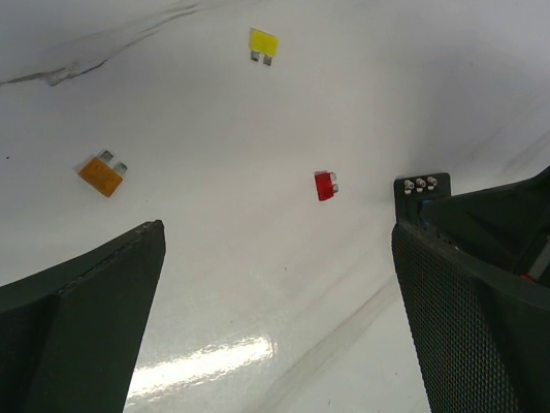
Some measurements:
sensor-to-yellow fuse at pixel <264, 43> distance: 264 millimetres
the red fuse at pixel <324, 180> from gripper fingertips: 146 millimetres
